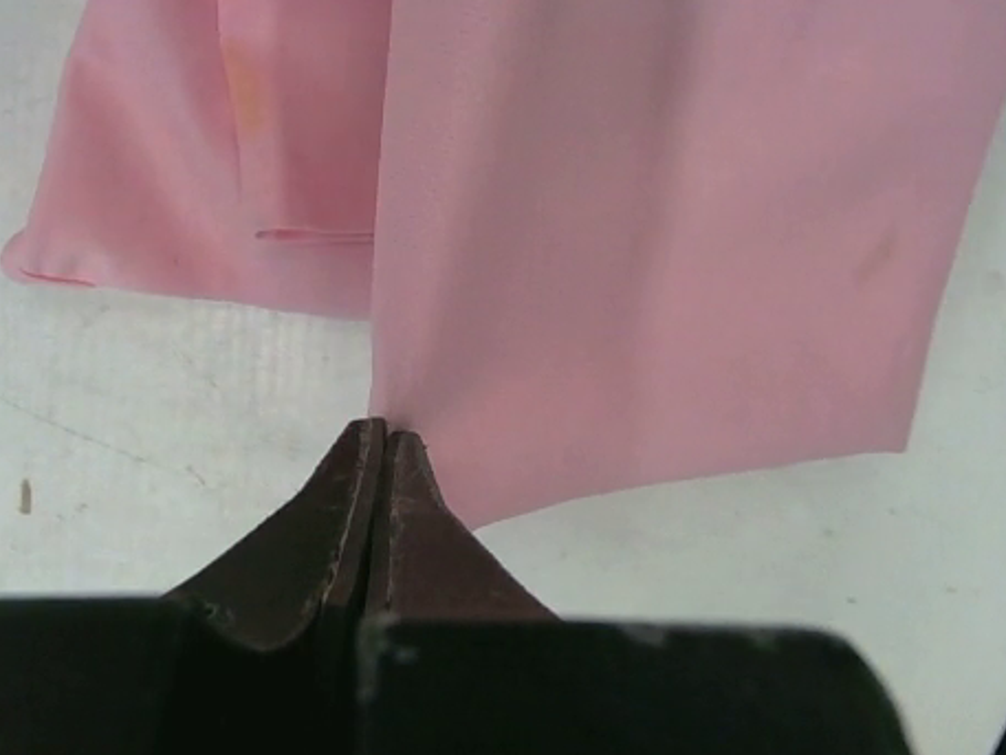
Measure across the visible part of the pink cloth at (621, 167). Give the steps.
True size ≈ 24.9 cm
Edge pixels: (47, 167), (978, 167)
Size in the image = 978 - 47 = 931 px
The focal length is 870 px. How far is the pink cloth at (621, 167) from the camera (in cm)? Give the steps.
Distance from the camera = focal length · true size / size in the image = 870 · 24.9 / 931 = 23.3 cm
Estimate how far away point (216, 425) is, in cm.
25.9
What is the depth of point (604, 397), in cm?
24.0
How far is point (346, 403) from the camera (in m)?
0.259
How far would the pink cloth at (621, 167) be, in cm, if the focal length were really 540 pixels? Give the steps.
Distance from the camera = focal length · true size / size in the image = 540 · 24.9 / 931 = 14.4 cm
